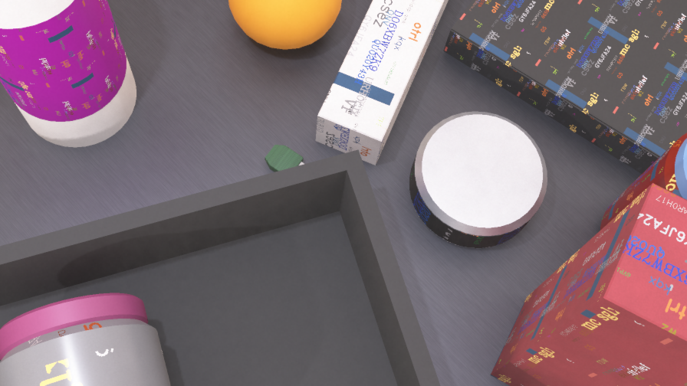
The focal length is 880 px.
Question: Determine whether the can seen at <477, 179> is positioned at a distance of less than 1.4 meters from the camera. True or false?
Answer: true

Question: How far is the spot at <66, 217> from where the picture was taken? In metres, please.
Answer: 0.560 meters

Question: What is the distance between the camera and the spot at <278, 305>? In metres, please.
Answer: 0.546 meters

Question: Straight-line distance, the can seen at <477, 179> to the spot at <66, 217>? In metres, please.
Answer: 0.262 meters

